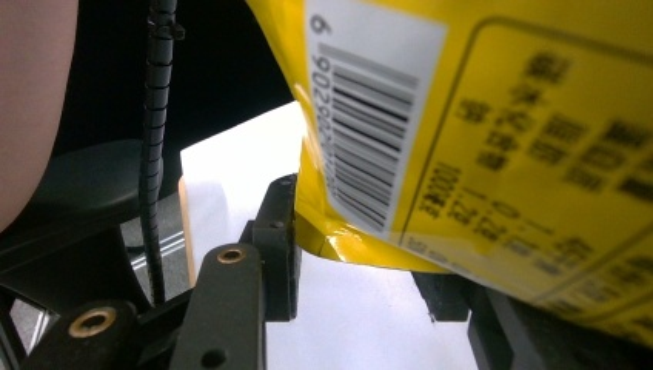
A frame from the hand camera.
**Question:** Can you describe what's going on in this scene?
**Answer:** A black gripper is seen up close over a white surface, with a shiny yellow packet showing a barcode and dark printed text at its jaws. To the left are a black spiral-wrapped cable, what looks like part of a dark chair, and some bare skin at the edge of the view.

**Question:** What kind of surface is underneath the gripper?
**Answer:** A plain white tabletop

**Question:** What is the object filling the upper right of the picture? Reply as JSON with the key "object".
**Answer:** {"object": "yellow plastic packet"}

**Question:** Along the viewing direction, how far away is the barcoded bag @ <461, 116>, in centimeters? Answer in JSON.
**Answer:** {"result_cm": 4.2}

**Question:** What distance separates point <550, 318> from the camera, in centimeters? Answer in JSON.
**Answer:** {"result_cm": 5.6}

